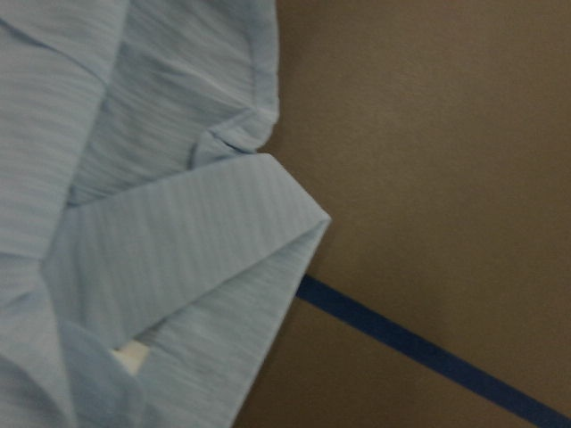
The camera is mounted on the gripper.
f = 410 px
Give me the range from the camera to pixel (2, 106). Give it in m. 0.14 m
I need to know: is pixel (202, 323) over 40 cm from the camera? no
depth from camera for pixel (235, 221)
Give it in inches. 6 in
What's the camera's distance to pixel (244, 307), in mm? 158 mm
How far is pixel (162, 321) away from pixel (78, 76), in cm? 10 cm
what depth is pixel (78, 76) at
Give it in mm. 151 mm
